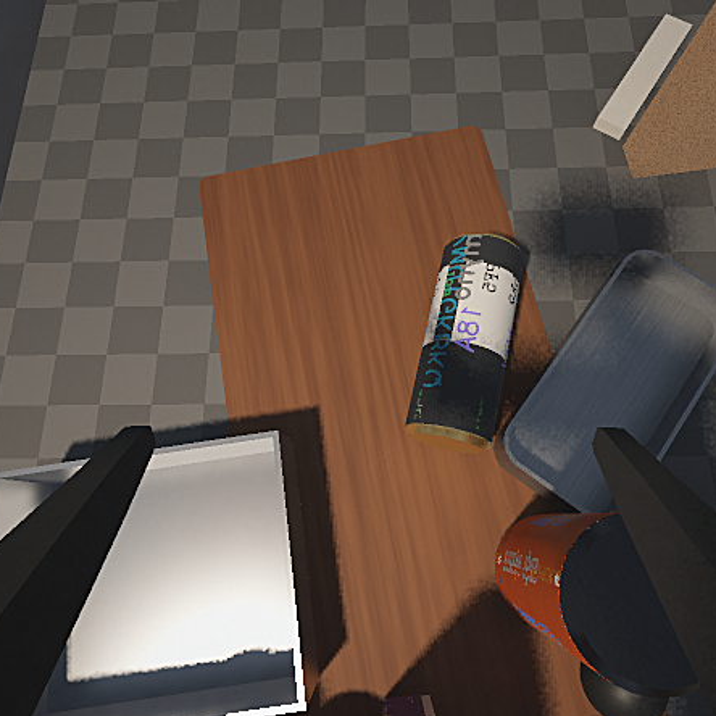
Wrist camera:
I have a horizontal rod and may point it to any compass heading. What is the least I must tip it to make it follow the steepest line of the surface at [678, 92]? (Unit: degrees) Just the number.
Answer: 90
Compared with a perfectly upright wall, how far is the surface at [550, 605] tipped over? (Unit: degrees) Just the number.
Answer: 0
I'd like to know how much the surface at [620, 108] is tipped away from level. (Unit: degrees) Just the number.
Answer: 0
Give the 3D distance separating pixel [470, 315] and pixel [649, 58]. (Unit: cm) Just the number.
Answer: 28.9
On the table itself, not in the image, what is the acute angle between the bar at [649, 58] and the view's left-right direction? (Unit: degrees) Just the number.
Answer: 56
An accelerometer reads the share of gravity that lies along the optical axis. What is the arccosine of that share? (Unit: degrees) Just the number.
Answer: 19
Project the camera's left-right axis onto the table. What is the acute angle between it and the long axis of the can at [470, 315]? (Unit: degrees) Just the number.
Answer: 76
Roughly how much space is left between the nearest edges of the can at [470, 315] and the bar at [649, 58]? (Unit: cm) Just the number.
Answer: 15.0
